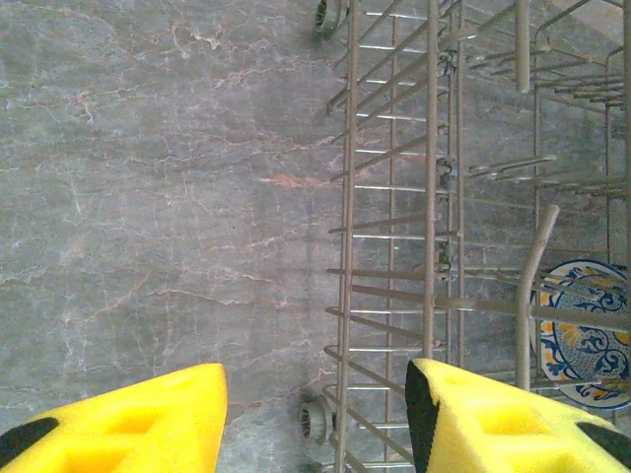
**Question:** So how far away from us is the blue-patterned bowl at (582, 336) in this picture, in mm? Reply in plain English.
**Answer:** 357 mm from the camera.

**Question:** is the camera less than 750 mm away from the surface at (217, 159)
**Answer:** yes

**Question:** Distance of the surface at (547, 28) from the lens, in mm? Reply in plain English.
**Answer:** The surface at (547, 28) sits about 456 mm away.

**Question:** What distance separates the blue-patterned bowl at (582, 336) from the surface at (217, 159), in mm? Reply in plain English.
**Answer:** About 364 mm.

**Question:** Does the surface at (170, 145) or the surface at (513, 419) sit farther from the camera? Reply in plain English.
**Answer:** Farther: the surface at (170, 145)

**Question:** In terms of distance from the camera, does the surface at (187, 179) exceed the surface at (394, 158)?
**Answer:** no

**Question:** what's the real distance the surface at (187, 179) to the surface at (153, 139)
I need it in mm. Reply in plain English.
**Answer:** Somewhere around 38 mm.

